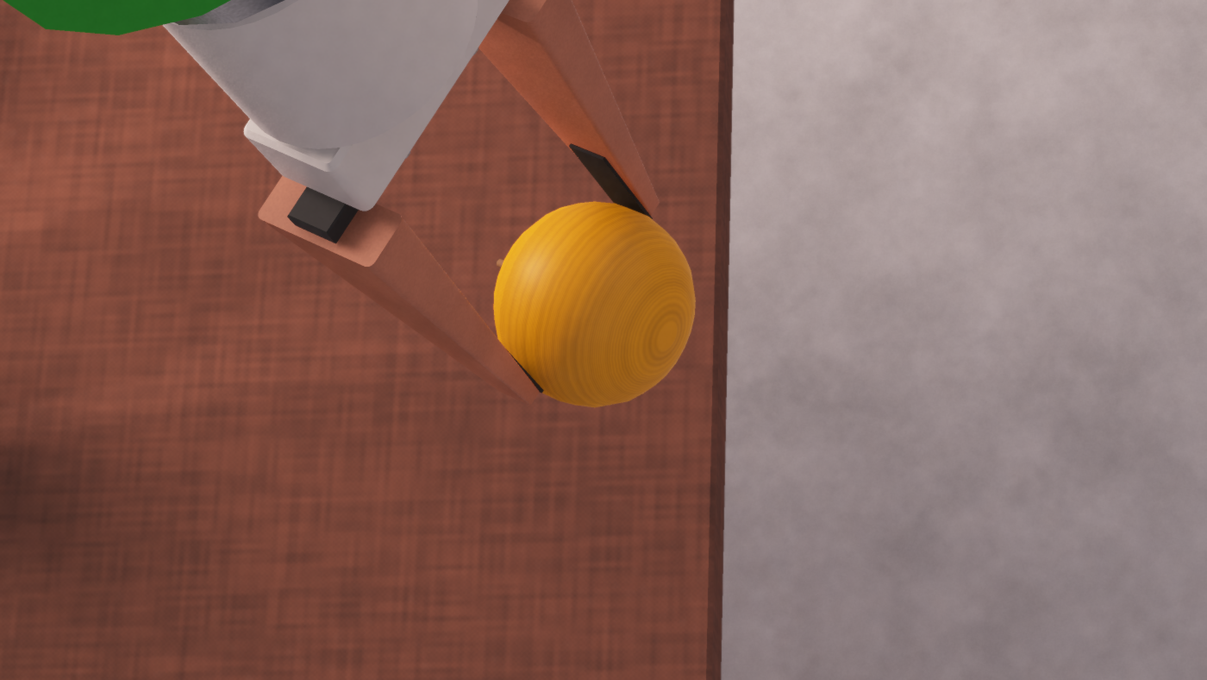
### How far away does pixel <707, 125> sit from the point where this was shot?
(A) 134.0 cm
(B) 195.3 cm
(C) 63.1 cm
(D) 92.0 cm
A

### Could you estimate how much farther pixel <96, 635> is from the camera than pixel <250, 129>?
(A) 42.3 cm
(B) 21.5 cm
A

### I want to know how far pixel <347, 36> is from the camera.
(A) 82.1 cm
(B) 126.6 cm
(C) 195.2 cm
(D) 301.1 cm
A

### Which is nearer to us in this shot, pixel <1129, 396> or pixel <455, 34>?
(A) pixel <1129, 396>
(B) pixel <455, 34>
B

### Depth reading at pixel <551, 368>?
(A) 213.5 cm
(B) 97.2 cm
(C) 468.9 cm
B

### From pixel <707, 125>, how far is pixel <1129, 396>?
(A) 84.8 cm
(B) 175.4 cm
A

